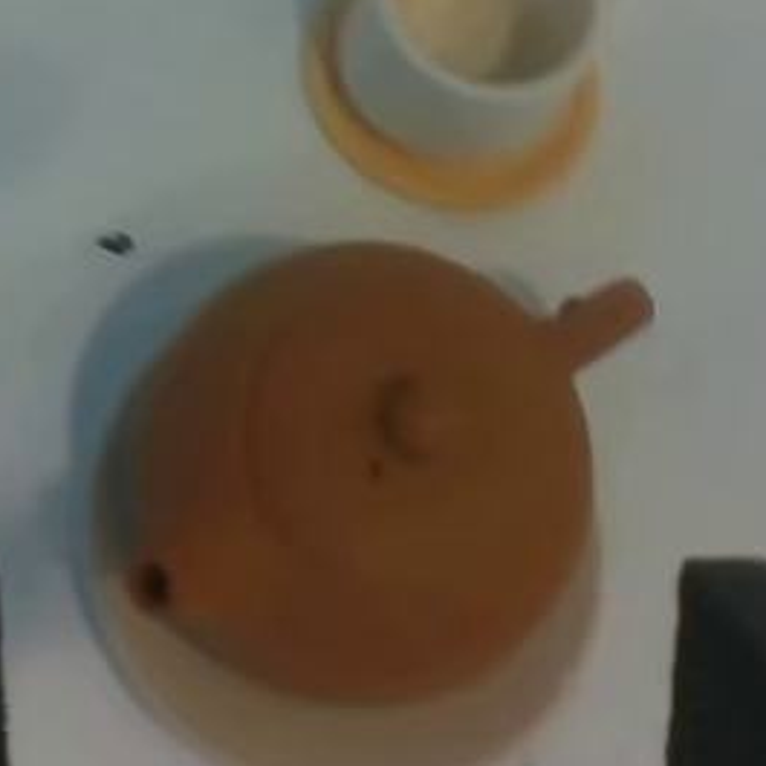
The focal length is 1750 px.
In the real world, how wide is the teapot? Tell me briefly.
Roughly 8.2 cm.
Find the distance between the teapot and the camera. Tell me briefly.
Looks like 30.2 cm.
